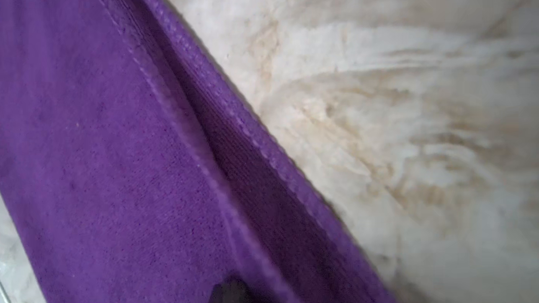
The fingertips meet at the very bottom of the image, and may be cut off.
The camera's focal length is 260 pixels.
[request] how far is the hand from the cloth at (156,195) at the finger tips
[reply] 4.8 cm.
